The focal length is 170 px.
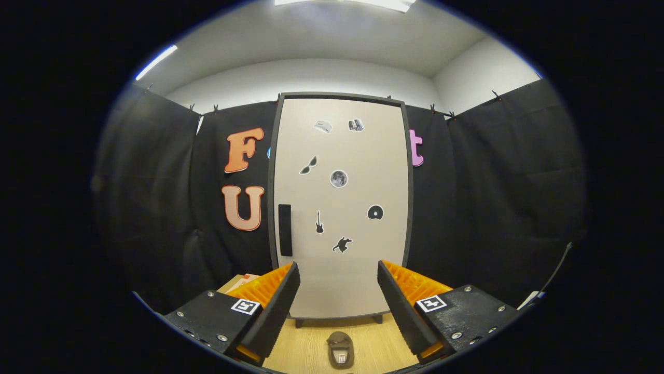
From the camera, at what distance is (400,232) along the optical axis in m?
0.429

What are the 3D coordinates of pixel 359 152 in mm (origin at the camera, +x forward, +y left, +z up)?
(418, -59, 119)

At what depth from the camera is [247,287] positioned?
0.090m

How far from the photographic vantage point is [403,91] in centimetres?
119.0

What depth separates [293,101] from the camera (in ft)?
1.324

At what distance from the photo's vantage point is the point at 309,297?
0.412m

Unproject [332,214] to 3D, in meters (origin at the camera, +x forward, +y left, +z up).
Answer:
(0.411, 0.010, -0.057)

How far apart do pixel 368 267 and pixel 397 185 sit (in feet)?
0.878

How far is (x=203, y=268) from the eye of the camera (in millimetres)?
762

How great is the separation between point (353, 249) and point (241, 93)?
60.02 inches

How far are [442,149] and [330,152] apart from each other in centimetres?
92.2

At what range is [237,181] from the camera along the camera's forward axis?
2.866 ft

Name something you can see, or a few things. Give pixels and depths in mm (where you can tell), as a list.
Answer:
- light wooden floor (306, 348)
- brown shoe (340, 349)
- dark vertical handle (285, 229): 375 mm
- shoe cabinet (340, 208): 413 mm

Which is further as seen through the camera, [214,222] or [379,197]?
[214,222]

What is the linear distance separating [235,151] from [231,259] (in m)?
0.778

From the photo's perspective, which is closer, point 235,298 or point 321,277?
point 235,298

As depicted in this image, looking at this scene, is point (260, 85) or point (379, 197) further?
point (260, 85)

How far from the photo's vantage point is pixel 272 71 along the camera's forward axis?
3.500ft
